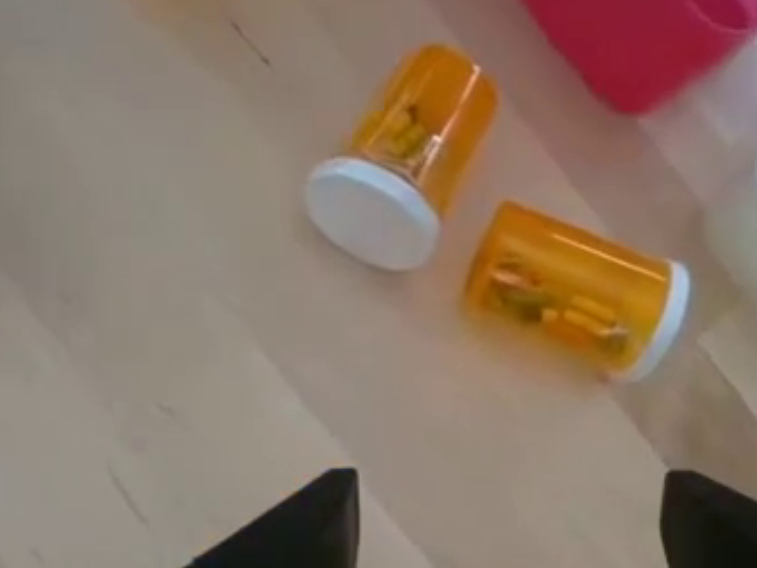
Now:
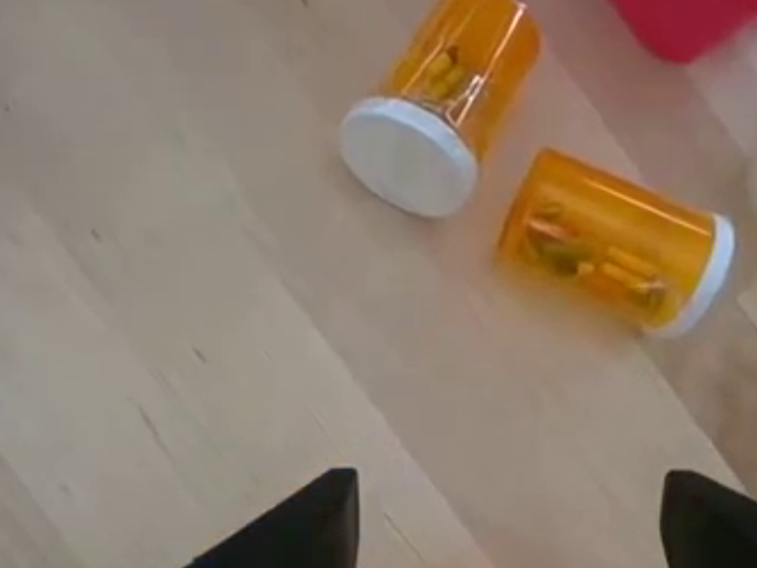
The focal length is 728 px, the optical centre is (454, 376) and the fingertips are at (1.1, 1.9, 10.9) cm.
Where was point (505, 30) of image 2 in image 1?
[462, 91]
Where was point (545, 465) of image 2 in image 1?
[518, 512]
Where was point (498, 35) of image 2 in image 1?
[456, 95]
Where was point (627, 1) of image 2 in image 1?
[580, 58]
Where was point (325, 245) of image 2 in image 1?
[293, 301]
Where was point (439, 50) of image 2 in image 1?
[399, 109]
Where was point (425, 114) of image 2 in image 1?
[386, 173]
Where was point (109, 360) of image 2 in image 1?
[79, 421]
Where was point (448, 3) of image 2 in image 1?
[407, 66]
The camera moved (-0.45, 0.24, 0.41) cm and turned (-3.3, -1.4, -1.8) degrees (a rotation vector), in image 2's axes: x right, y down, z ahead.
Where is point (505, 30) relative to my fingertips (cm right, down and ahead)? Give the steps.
In image 1: (462, 91)
Lens distortion: small
With the camera's turn undone = (462, 91) rotated by (3.3, 1.4, 1.8) degrees = (490, 42)
Shift in x = 490 - 505 = -15 px
Pixels from centre = 490 - 454 = 36 px
Depth = (focal length * move right - pixels from centre * move ahead) / shift = (728 * (-0.45) - 36 * 0.41) / (-15) = (-327.6 - 14.76) / (-15) = -342.36 / (-15) = 22.8 cm
Right of the camera = (x - centre x) * depth / focal length = (505 - 454) * 22.8 / 728 = 1.6 cm
Down from the camera = (y - centre y) * depth / focal length = (30 - 376) * 22.8 / 728 = -10.8 cm
From the fingertips = (right, down, depth) - fingertips = (1.6, -10.8, 22.8) - (1.1, 1.9, 10.9) = (0.5, -12.7, 11.9) cm
Between the fingers? no
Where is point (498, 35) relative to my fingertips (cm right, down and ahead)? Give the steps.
In image 1: (456, 95)
Lens distortion: small
With the camera's turn undone = (456, 95) rotated by (3.3, 1.4, 1.8) degrees = (484, 46)
Shift in x = 484 - 498 = -14 px
Pixels from centre = 484 - 454 = 30 px
Depth = (focal length * move right - pixels from centre * move ahead) / shift = (728 * (-0.45) - 30 * 0.41) / (-14) = (-327.6 - 12.3) / (-14) = -339.9 / (-14) = 24.3 cm
Right of the camera = (x - centre x) * depth / focal length = (498 - 454) * 24.3 / 728 = 1.5 cm
Down from the camera = (y - centre y) * depth / focal length = (35 - 376) * 24.3 / 728 = -11.4 cm
From the fingertips = (right, down, depth) - fingertips = (1.5, -11.4, 24.3) - (1.1, 1.9, 10.9) = (0.4, -13.3, 13.4) cm
Between the fingers? no
